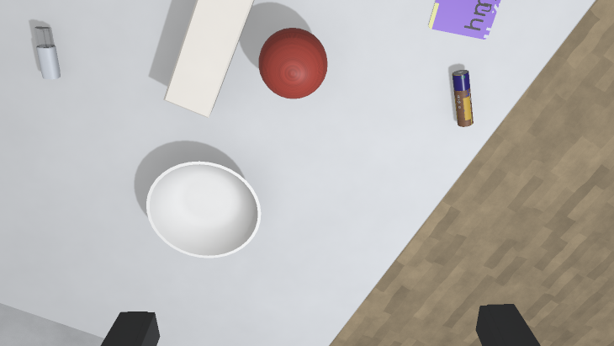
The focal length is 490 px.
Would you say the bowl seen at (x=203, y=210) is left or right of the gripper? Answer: left
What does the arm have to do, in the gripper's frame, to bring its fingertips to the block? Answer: 8cm left, 3cm up and 29cm forward
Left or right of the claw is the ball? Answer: left
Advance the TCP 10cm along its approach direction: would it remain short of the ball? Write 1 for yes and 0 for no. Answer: 1
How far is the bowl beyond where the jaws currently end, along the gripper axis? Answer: approximately 32cm
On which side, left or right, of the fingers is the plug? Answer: left
